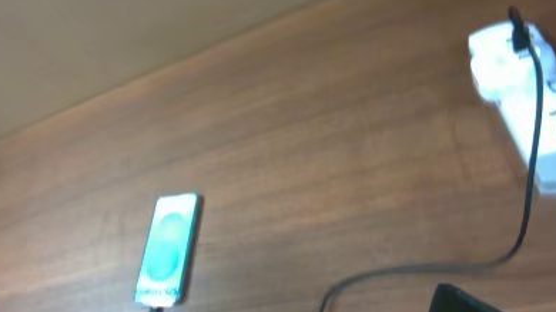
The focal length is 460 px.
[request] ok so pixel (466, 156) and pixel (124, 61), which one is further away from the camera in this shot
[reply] Pixel (124, 61)
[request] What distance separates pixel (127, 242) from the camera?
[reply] 61.8 cm
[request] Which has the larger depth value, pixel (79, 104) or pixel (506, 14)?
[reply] Pixel (79, 104)
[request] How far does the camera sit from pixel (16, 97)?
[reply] 83.2 cm
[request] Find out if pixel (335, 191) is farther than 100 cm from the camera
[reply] No
